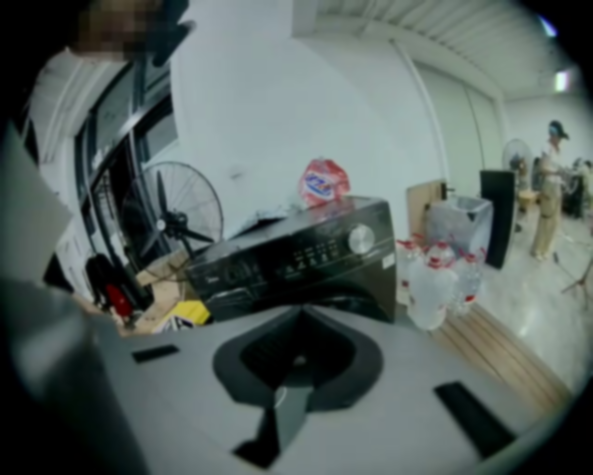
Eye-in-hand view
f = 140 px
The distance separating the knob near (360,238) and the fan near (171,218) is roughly 105 cm.
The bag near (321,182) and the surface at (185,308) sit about 104 cm from each other.
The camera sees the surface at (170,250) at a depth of 109 cm.
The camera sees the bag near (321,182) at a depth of 54 cm.
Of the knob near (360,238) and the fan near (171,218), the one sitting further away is the fan.
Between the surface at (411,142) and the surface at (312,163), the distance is 120 cm.
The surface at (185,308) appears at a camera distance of 66 cm.
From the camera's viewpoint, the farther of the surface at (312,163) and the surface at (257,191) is the surface at (257,191).
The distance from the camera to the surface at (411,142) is 95 cm.
